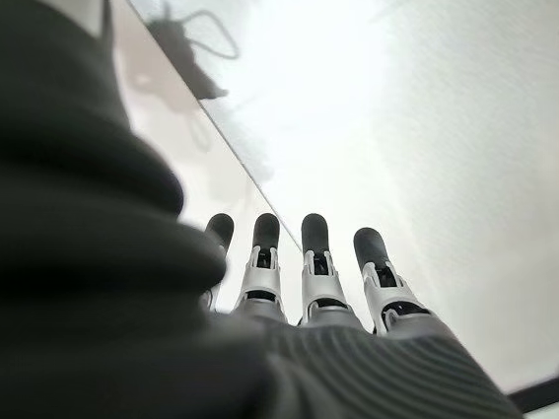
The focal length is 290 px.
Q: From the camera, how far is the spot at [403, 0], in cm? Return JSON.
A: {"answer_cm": 46.4}
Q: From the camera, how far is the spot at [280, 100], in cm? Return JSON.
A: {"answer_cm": 52.6}
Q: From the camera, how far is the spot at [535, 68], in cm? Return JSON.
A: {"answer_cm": 50.5}
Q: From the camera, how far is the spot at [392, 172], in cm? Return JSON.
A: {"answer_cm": 58.4}
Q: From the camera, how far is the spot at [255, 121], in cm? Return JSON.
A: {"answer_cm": 53.8}
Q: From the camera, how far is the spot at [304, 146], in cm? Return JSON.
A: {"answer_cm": 56.0}
